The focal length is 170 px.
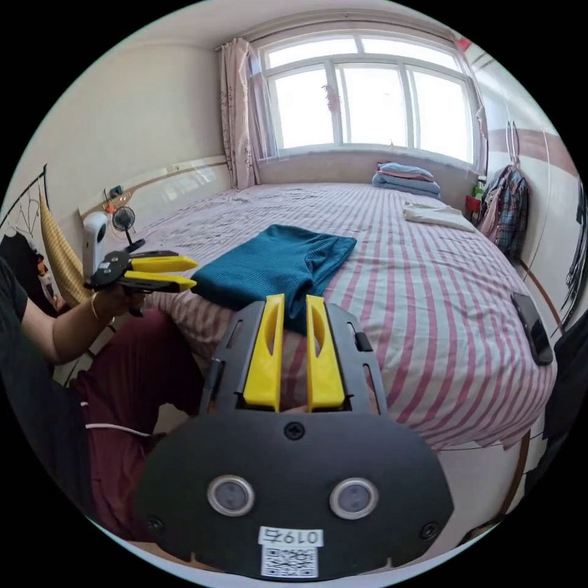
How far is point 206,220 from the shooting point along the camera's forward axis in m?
1.055

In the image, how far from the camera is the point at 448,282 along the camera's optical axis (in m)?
0.280

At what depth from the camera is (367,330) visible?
0.793 feet

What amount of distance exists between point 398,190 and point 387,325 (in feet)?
5.246

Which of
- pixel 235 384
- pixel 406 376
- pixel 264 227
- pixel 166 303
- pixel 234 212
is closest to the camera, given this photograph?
pixel 235 384

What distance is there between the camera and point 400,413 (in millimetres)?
190

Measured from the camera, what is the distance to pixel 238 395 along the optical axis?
60 mm

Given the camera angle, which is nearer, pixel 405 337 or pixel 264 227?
pixel 405 337

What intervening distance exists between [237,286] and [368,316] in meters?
0.225

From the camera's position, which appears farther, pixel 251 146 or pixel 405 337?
pixel 251 146

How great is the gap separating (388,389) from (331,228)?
1.817ft

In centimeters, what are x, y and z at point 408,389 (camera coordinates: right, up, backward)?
(16.0, -13.2, -18.7)

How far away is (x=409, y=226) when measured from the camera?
566 millimetres

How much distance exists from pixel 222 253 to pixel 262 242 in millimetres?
173

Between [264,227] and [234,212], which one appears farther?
[234,212]

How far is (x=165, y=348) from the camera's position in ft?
1.253

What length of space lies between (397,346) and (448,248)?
417 millimetres

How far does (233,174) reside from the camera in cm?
204.0

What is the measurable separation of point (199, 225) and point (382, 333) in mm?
1177

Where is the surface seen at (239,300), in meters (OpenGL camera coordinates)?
(-0.091, -0.010, -0.281)

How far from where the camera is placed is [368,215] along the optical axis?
69.5 cm

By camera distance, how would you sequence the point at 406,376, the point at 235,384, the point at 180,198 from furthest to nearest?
the point at 180,198
the point at 406,376
the point at 235,384

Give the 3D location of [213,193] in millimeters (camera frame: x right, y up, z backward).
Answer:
(-1076, 1348, -1946)
